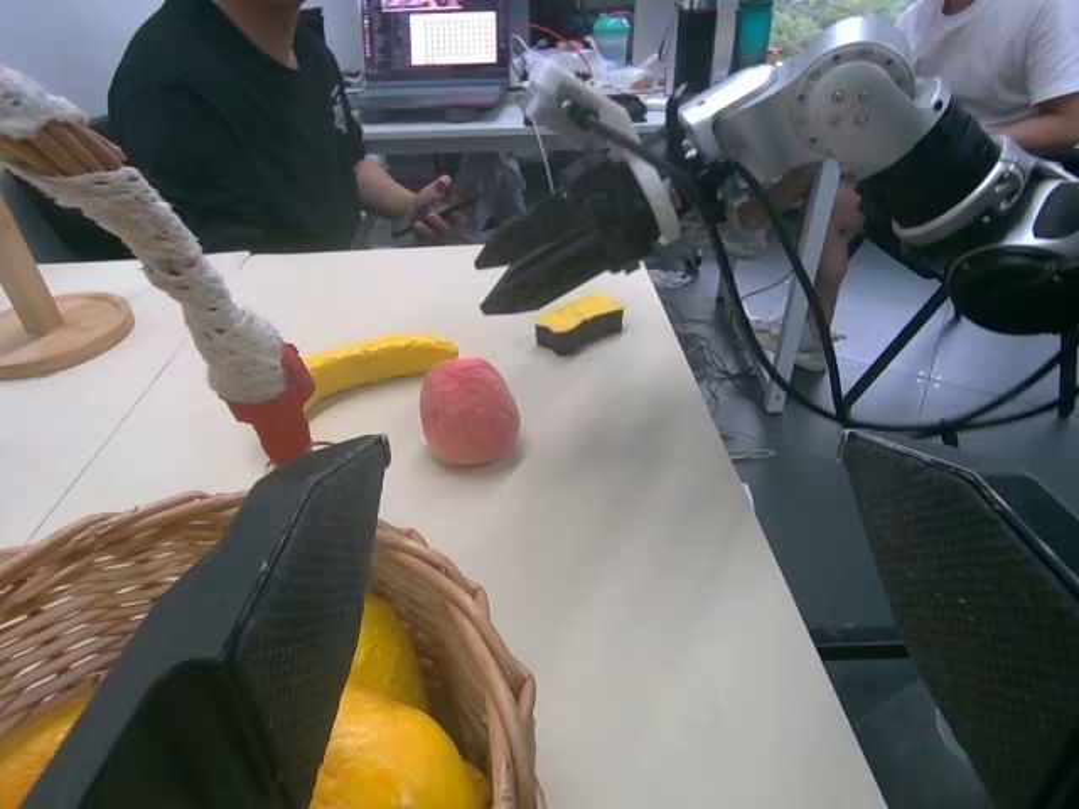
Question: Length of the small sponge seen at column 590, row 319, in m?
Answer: 0.075 m

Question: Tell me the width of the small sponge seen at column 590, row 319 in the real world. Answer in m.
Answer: 0.035 m

